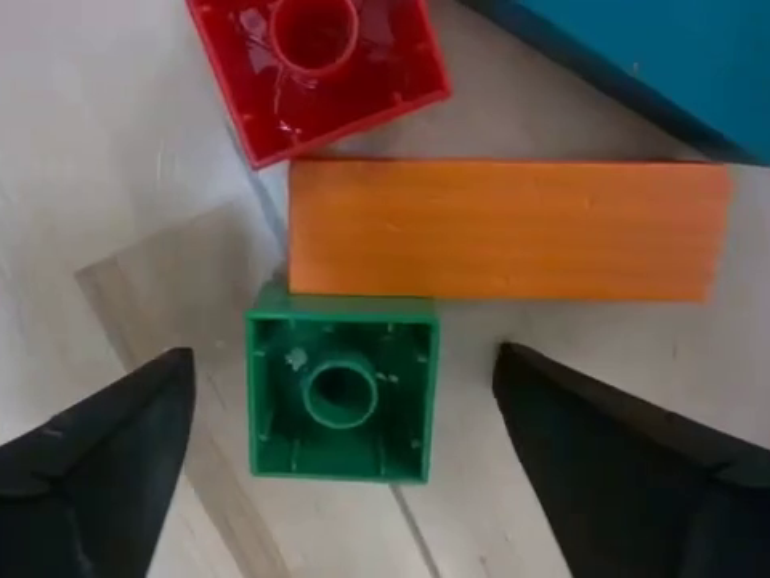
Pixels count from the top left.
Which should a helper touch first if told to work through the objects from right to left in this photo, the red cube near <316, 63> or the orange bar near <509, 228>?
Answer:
The orange bar
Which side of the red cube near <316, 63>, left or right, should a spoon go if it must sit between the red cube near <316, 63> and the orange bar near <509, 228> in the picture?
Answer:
Right
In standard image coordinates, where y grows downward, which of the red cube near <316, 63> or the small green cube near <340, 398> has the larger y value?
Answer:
The small green cube
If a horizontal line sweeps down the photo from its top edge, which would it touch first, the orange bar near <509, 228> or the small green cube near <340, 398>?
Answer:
The orange bar
